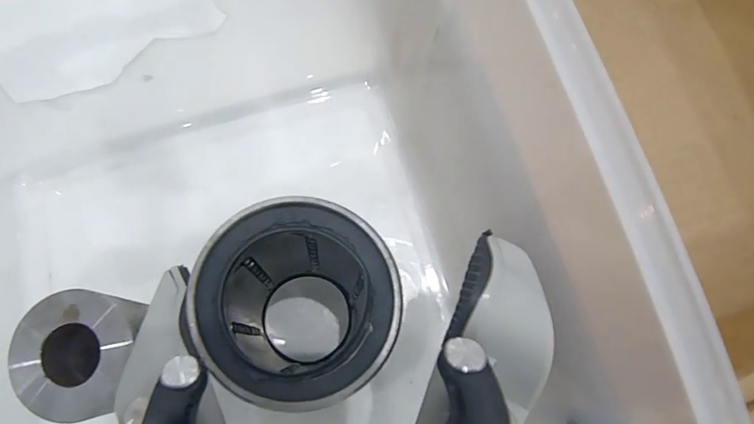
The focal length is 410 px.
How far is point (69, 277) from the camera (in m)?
0.17
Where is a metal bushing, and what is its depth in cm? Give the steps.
Position in the image: (69, 348)
Edges: (48, 419), (90, 291)
Span in pixels = √((90 - 48)² + (419 - 291)²) = 135 px
Physical span ≈ 3.7 cm
Depth = focal length · physical span / span in pixels = 410 · 3.7 / 135 = 11.2 cm
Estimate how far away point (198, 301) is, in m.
0.10
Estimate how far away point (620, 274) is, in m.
0.08
